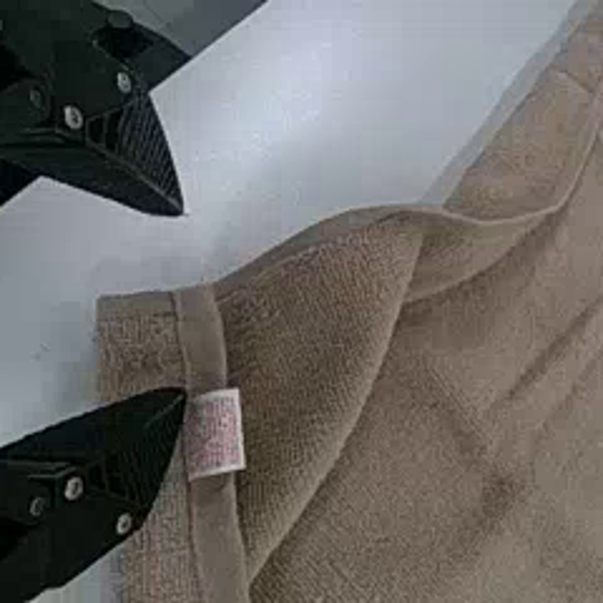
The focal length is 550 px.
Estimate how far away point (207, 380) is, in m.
0.200
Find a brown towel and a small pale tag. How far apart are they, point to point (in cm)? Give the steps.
Brown towel: pixel (554, 368), depth ≈ 26.6 cm
Small pale tag: pixel (214, 450), depth ≈ 18.7 cm
Gap in the image plane ≈ 14.3 cm
Depth gap = 26.6 - 18.7 = 7.9 cm
Straight-line distance = √(gap in the image plane² + depth gap²) = √(14.3² + 7.9²) = 16.3 cm
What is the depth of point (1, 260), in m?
0.205
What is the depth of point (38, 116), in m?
0.122
